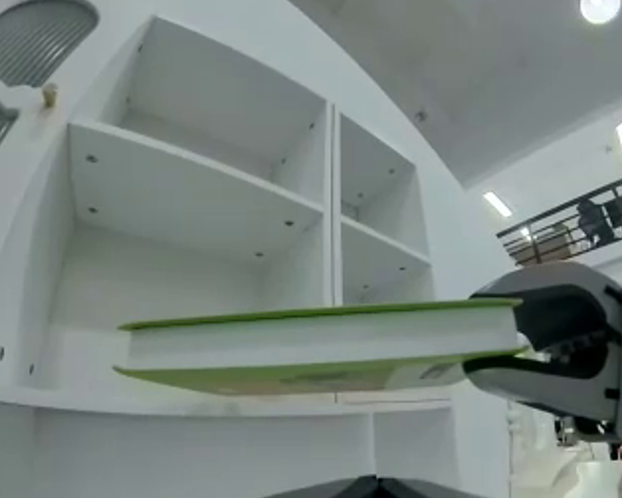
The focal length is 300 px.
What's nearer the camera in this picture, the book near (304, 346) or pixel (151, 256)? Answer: book near (304, 346)
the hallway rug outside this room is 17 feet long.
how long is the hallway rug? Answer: 17 feet
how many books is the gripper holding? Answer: it's holding one book.
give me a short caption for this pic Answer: a robot gripper holds a green-covered book in front of empty white shelves.
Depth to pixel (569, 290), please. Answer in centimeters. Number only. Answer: 14.7
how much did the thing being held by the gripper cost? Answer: the photo can't tell me what it cost.
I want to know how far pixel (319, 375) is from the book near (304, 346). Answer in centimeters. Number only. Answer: 3.6
